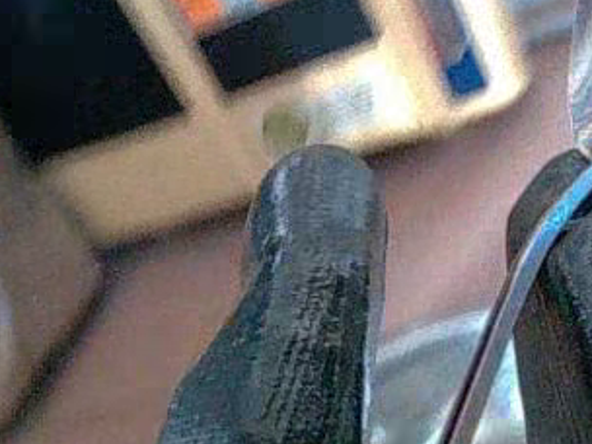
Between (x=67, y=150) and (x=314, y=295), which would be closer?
(x=314, y=295)

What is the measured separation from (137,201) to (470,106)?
0.152 meters

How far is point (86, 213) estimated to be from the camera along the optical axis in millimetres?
368

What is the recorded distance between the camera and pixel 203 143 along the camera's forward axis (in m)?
0.335

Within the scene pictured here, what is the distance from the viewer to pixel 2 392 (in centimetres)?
30.8

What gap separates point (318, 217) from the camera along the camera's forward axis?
0.273ft

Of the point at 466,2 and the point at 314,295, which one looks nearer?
the point at 314,295

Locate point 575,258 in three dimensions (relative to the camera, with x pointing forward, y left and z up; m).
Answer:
(0.075, -0.027, -0.004)

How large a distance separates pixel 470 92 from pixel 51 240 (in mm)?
183

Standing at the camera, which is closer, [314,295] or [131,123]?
[314,295]

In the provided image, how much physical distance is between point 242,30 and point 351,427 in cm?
25.9

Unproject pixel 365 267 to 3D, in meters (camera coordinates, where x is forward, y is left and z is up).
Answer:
(0.077, -0.007, -0.004)

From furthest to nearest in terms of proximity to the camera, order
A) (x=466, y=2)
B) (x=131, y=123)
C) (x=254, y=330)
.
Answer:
(x=131, y=123), (x=466, y=2), (x=254, y=330)

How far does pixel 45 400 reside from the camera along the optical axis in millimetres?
330

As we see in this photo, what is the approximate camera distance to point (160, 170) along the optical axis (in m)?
0.347

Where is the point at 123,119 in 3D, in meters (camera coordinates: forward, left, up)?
(0.336, 0.071, 0.043)

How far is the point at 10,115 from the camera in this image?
0.347 m

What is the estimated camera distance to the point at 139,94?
32.8 cm

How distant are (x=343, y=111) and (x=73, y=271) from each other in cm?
13.4

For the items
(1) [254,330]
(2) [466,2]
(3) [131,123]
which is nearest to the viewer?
(1) [254,330]

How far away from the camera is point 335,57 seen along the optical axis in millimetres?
305

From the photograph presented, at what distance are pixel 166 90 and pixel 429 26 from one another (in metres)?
0.109

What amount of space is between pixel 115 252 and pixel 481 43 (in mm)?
210
